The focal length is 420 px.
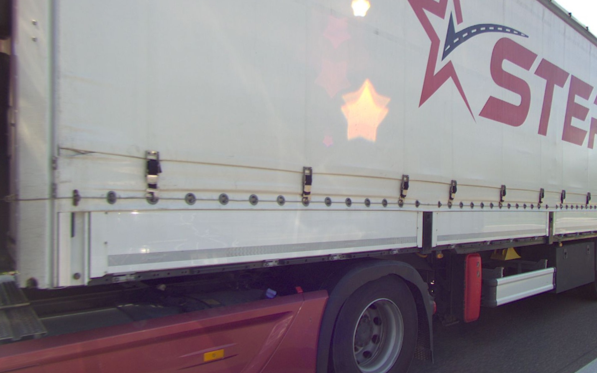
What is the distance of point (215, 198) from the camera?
2324 millimetres

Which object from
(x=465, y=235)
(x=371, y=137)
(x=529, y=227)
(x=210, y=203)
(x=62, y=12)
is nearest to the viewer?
(x=62, y=12)

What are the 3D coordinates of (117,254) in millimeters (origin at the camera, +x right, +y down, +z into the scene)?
(-863, 317, 2025)

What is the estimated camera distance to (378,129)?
3150 millimetres

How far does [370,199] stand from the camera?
3.13 metres

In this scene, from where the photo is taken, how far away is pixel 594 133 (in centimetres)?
600

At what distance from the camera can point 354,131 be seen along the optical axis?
2.98 metres

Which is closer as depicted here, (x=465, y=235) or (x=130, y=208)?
(x=130, y=208)

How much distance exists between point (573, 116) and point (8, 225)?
626 centimetres

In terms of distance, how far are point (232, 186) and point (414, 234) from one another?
1644mm

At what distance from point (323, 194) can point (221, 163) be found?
0.81m

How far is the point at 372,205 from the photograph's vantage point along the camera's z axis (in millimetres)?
3121

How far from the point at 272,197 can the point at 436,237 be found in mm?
1641

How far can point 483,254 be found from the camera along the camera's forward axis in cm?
521

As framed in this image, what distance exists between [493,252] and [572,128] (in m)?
2.03

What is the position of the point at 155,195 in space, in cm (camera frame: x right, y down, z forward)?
(-73, 5, 216)

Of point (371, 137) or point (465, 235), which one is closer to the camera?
point (371, 137)

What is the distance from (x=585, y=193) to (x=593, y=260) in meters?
1.15

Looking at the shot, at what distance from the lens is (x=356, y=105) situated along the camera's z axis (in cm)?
298

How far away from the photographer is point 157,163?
85.2 inches

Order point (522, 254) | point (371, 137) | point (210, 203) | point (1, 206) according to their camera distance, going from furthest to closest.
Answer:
point (522, 254)
point (371, 137)
point (210, 203)
point (1, 206)

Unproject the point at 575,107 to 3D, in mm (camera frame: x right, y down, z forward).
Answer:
(3787, -1041, 5539)
